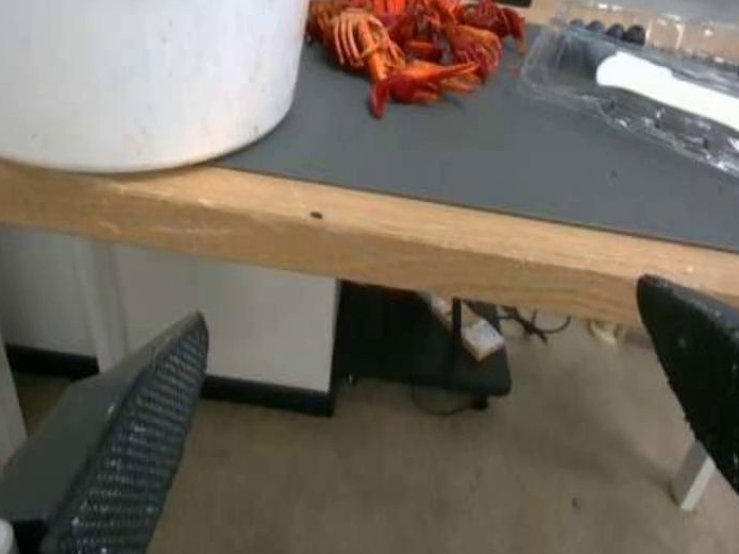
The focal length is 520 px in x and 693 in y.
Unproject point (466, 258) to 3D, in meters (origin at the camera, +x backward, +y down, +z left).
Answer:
(-0.237, -0.006, -0.044)

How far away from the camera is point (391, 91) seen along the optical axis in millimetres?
342

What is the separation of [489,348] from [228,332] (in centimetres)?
63.2

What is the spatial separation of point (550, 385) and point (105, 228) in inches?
50.75

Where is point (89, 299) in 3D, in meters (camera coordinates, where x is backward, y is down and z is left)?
(-1.005, 0.032, 0.543)

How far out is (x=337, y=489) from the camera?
1.075 metres

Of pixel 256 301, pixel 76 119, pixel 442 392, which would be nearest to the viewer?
pixel 76 119

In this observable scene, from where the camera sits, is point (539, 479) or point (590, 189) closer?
point (590, 189)

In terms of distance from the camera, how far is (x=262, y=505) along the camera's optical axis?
3.373 feet

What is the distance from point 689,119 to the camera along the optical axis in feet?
1.111

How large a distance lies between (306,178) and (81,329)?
1.034 m

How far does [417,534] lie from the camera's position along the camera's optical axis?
3.366 ft

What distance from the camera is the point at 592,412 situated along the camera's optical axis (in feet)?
4.314

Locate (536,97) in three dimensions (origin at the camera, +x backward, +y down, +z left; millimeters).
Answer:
(-387, -102, -126)

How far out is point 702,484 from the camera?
1.123m

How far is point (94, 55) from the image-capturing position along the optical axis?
0.667 ft

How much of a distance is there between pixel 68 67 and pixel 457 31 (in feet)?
0.948

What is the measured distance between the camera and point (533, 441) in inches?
48.15

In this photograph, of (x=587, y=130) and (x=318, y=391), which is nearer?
(x=587, y=130)

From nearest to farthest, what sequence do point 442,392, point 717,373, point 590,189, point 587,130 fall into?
point 717,373
point 590,189
point 587,130
point 442,392

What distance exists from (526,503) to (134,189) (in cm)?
105.1

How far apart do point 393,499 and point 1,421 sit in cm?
79.4

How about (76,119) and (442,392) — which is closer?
(76,119)
